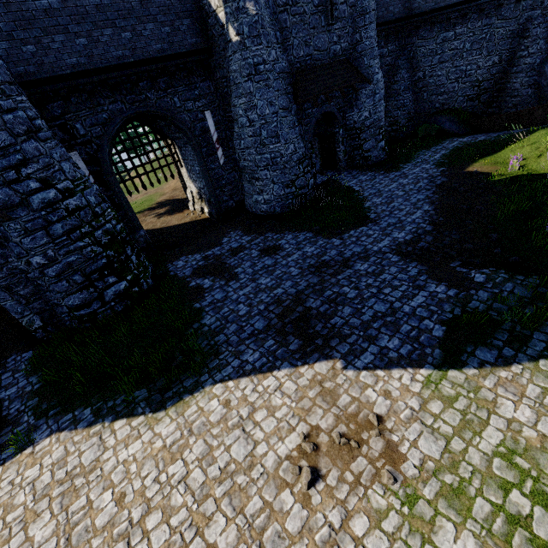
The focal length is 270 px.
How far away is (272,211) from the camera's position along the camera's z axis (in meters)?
16.5

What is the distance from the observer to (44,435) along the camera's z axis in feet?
25.0

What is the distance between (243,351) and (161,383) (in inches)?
105

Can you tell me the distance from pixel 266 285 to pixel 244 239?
14.8 feet

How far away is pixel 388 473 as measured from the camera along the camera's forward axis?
16.8 feet

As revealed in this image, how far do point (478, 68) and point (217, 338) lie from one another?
27532mm

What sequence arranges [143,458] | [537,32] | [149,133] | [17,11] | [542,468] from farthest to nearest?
[537,32] → [149,133] → [17,11] → [143,458] → [542,468]

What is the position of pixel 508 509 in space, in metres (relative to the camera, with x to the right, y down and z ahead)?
(3.85, 3.87, 4.51)

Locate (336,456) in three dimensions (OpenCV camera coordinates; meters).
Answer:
(1.27, 3.73, 5.59)

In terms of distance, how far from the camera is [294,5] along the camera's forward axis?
44.2ft

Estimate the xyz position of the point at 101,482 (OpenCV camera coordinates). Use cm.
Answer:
(-390, 471, 619)

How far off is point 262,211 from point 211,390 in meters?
11.6

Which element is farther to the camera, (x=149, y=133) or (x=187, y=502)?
(x=149, y=133)

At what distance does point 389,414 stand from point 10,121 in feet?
44.5

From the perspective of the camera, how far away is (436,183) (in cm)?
1529

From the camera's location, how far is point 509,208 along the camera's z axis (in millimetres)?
11797

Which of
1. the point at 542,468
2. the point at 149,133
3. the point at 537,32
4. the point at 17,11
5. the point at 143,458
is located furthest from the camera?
the point at 537,32

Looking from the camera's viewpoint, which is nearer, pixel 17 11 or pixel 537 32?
pixel 17 11

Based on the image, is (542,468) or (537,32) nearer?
(542,468)

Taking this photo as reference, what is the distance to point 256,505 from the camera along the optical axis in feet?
17.1

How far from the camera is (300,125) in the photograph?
1623cm

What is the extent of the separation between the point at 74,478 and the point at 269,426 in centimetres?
471

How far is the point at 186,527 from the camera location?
5184 millimetres
